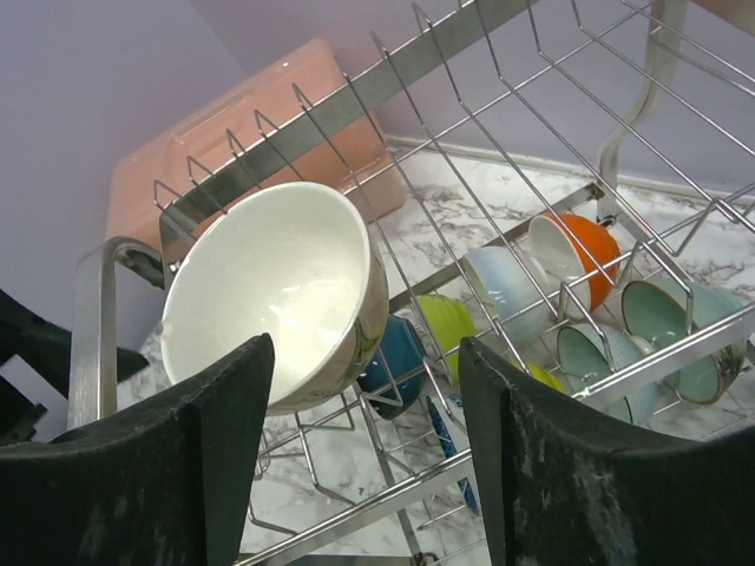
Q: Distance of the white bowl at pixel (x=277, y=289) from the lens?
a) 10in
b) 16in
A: a
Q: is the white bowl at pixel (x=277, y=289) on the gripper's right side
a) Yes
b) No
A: b
